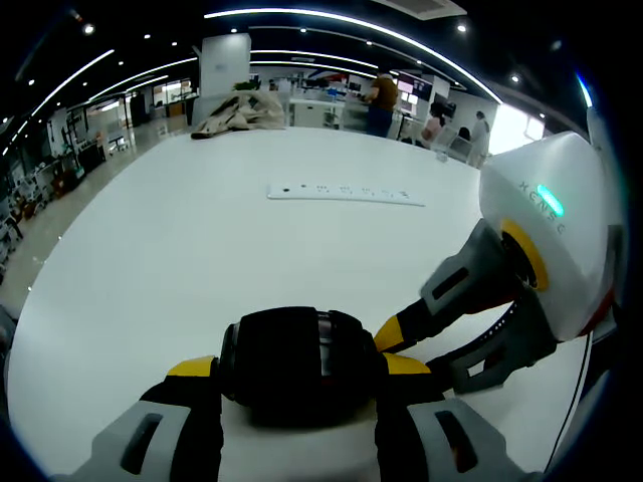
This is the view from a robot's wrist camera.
Checking: how far is point x=457, y=139 from my camera right now?
Approximately 2.262 m.
I want to know how far the black tape measure @ x=302, y=351 is from the camera.
Maybe 0.076 m.
The black tape measure @ x=302, y=351 is how far from point x=140, y=169?
~0.619 m
I want the one farther from the camera, point x=471, y=154 or point x=463, y=387.
The more distant is point x=471, y=154.
